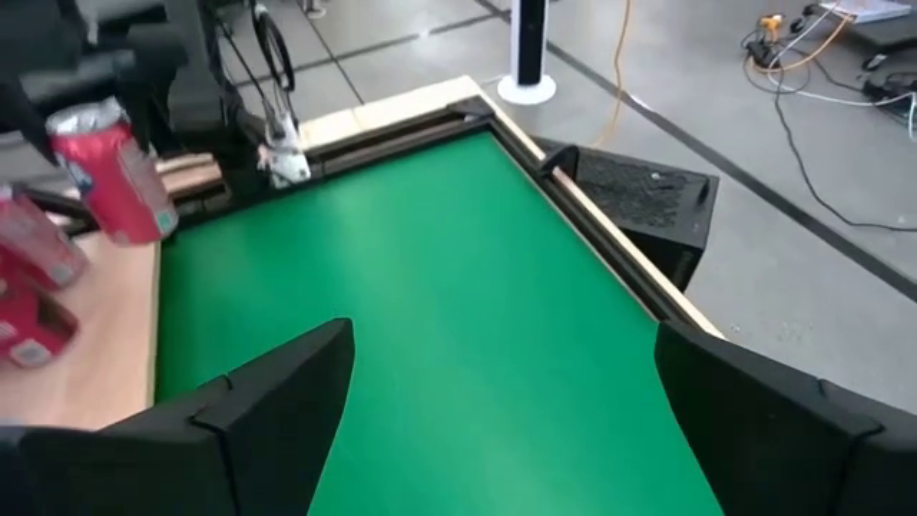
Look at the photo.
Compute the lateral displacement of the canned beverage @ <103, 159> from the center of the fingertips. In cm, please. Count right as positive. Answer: -32.0
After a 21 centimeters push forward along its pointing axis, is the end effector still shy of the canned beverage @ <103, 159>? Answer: yep
